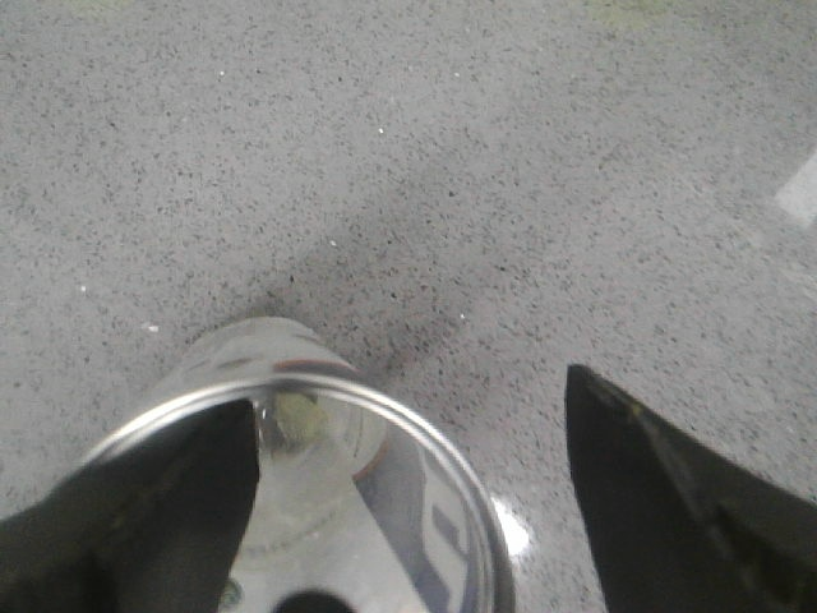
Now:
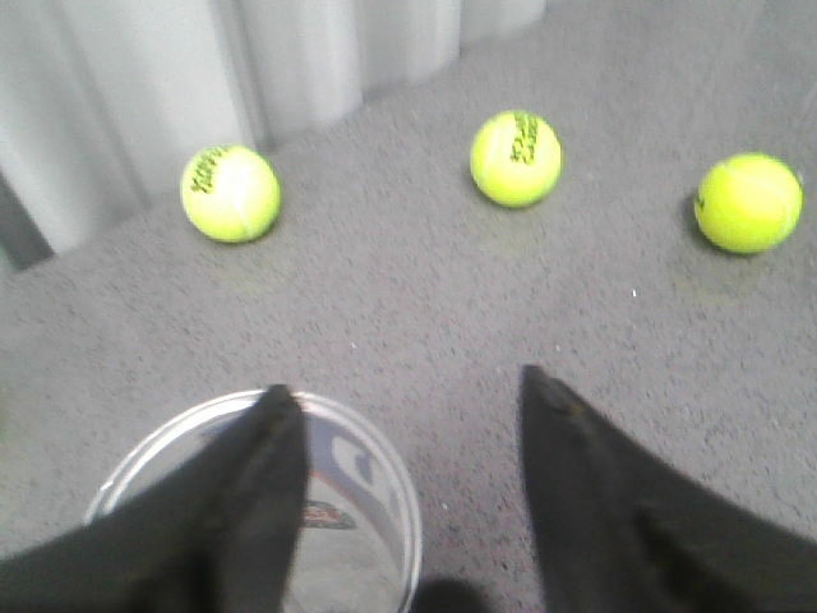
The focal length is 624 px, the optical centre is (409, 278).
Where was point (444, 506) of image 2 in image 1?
[335, 247]
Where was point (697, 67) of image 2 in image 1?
out of view
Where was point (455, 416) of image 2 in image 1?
[345, 154]
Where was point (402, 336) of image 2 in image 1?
[281, 63]
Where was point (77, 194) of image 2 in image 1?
out of view
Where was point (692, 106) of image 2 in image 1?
out of view
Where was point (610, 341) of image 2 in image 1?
[517, 67]
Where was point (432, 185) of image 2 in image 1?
out of view
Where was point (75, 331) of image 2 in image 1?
out of view
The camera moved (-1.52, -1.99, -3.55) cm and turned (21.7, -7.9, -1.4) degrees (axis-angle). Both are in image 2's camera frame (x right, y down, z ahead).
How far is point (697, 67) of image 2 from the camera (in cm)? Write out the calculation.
Match in image 1: out of view, so can't triangulate
Depth by eye ~ 61.5 cm
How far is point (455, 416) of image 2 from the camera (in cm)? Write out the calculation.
Match in image 1: (345, 154)
Lens distortion: small
Corrected for the turn = (345, 154) rotated by (-21.7, 7.9, 1.4) degrees = (432, 393)
Shift in x = 432 - 455 = -23 px
Pixels from centre = 432 - 409 = 23 px
Depth = (focal length * move right - pixels from centre * move ahead) / shift = (624 * (-1.52) - 23 * (-3.55)) / (-23) = (-948.48 - (-81.65)) / (-23) = -866.83 / (-23) = 37.7 cm
